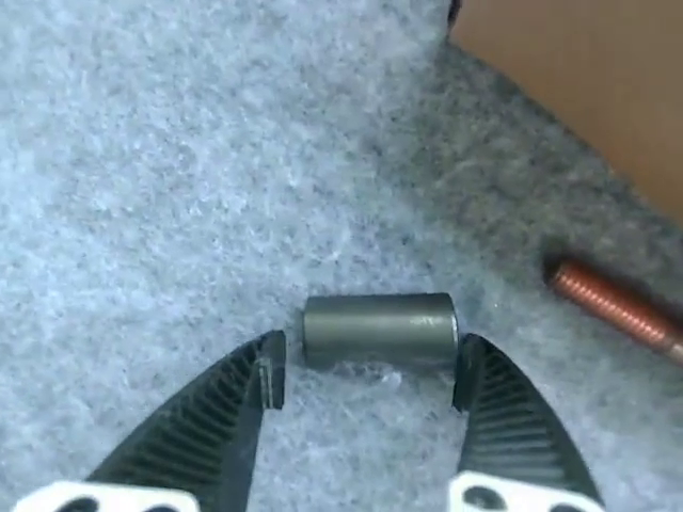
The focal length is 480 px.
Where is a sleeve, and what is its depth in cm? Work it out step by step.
Position in the image: (379, 332)
Opposite edges: (301, 332), (458, 332)
Apparent size = 458 - 301 = 157 px
Actual size ~ 3.6 cm
Depth = focal length * actual size / apparent size = 480 * 3.6 / 157 = 11.0 cm
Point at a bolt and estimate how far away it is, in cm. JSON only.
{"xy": [614, 309], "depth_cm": 10.7}
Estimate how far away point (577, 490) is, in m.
0.076
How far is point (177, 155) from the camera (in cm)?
12.3
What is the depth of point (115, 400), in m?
0.129
